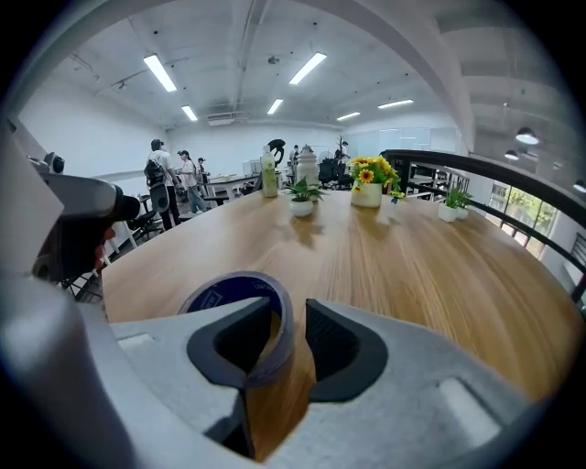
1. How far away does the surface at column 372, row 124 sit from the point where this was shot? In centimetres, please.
It's roughly 385.2 cm from the lens.
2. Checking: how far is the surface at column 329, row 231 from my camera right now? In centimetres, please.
It's about 28.6 cm away.
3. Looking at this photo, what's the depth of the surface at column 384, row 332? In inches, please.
Close to 2.1 in.
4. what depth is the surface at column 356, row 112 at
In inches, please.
Maybe 150.3 in.
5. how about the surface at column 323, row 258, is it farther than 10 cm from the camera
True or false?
True.
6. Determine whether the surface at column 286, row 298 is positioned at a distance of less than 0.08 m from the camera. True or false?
False.
